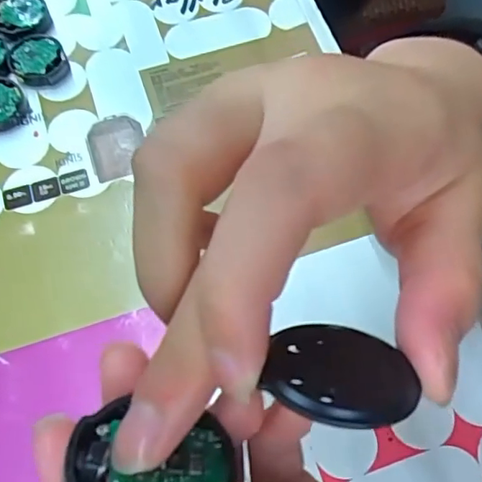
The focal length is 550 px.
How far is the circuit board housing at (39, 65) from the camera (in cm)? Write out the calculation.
Edges: (9, 62), (68, 62)
True size ≈ 3.3 cm
Apparent size = 68 - 9 = 59 px
Depth = focal length * true size / apparent size = 550 * 3.3 / 59 = 30.8 cm
